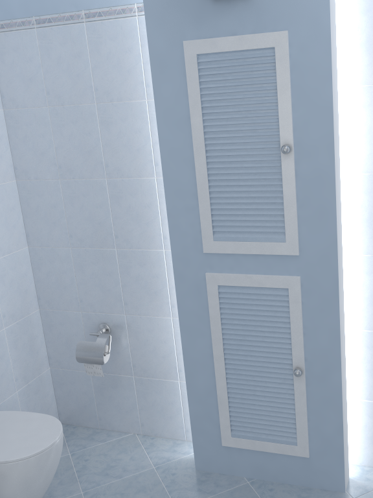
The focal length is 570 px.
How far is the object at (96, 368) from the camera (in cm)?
279.9
